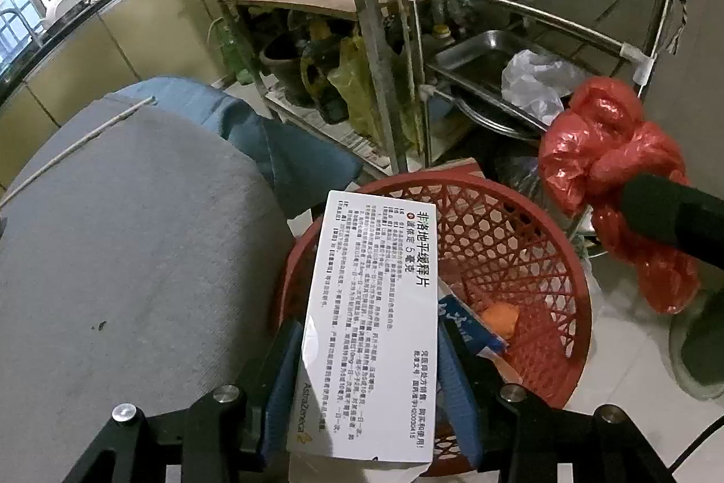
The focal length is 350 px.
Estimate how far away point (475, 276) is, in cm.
36.0
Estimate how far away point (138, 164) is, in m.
0.320
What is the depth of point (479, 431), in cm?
6.8
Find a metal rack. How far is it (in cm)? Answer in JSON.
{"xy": [532, 13], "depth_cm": 28.7}
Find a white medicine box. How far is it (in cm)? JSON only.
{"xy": [371, 320], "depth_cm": 11.4}
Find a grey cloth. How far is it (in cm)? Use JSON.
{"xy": [127, 258], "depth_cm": 25.3}
